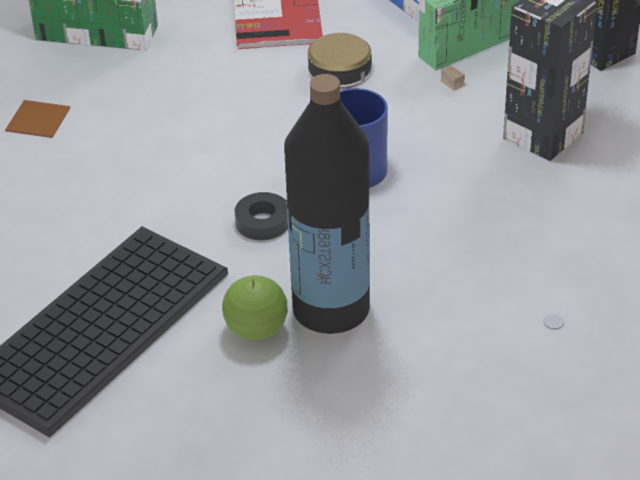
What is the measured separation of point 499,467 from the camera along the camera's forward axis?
5.290 ft

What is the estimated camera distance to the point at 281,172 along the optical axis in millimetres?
1971

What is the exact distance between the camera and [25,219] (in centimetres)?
191.7

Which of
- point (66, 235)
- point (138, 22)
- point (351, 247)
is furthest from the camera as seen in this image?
point (138, 22)

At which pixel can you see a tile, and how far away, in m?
(38, 118), 2.059 m

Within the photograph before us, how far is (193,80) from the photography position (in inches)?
83.40

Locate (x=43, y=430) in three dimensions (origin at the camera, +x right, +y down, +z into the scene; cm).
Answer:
(-28.8, 19.8, 165.3)

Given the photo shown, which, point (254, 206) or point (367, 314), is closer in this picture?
point (367, 314)

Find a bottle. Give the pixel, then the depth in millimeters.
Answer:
[328,213], 1642 millimeters

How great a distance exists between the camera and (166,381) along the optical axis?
171.3cm

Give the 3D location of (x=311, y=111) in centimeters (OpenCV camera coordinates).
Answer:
(-0.9, -12.9, 159.6)

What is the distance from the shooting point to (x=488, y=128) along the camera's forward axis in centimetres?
202.6

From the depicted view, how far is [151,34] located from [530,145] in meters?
0.560

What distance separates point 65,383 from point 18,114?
1.656ft

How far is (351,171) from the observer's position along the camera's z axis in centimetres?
161.4

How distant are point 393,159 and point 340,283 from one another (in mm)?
319

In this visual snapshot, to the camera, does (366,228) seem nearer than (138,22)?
Yes

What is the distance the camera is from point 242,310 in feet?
5.618

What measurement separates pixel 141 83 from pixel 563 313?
67.9 cm
